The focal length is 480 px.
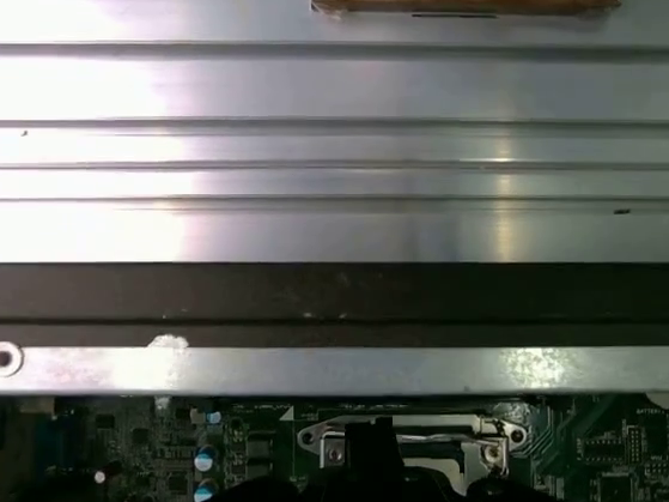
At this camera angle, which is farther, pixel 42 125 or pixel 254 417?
pixel 42 125

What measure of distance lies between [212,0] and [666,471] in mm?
315

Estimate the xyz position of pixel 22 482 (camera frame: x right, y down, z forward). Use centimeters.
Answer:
(-12.6, 9.3, 19.0)

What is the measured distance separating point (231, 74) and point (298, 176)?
6.2 cm

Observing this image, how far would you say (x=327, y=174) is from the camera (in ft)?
0.822

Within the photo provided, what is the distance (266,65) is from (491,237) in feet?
0.481

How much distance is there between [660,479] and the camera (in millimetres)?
210

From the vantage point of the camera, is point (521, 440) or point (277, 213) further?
point (277, 213)

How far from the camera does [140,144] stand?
247mm

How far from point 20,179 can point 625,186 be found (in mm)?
320

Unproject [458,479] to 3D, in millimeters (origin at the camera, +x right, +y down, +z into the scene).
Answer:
(54, 98, 201)

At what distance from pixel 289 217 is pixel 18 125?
0.480ft

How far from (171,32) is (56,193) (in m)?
0.102

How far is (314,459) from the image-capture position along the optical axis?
209 mm

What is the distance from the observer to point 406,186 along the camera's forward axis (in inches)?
9.88

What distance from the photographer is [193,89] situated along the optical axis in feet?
0.802

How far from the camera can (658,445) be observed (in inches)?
8.30

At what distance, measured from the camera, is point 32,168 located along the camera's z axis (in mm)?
247

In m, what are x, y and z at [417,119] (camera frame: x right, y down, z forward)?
(0.043, -0.068, 0.246)

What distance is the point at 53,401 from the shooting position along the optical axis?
0.618ft

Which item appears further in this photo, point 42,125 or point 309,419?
point 42,125
